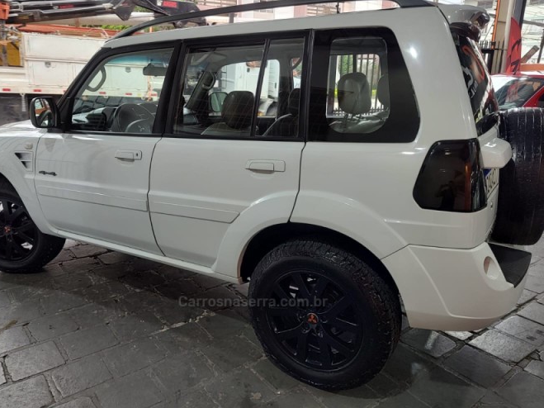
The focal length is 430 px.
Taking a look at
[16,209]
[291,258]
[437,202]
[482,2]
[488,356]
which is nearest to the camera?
[437,202]

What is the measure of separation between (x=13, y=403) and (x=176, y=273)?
5.08 ft

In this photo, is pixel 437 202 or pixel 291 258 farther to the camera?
pixel 291 258

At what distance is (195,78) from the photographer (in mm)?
2434

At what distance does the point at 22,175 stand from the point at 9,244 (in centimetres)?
65

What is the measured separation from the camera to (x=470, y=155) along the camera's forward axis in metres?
1.73

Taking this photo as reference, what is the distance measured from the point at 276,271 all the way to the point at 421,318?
691mm

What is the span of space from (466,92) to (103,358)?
2253 millimetres

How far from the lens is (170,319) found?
281 cm

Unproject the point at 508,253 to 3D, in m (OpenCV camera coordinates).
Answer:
(1.18, 0.24, 2.21)

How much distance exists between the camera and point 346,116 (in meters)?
2.00

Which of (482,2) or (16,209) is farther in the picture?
(482,2)

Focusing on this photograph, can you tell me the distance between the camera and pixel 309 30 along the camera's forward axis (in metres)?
2.05

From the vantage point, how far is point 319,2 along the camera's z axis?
2.10m

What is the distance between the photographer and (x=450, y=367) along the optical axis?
2.41 metres

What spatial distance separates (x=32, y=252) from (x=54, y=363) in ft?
4.22

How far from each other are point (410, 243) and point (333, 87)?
80cm

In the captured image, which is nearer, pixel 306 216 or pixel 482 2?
pixel 306 216

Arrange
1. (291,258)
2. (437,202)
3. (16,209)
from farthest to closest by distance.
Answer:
(16,209) → (291,258) → (437,202)

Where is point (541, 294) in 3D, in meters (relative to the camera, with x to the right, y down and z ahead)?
(1.99, 0.67, 3.30)

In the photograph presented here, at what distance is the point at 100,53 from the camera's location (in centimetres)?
278

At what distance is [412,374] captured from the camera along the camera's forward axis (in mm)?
2339

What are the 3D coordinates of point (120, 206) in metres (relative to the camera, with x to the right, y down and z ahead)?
(-0.94, 0.02, 2.65)
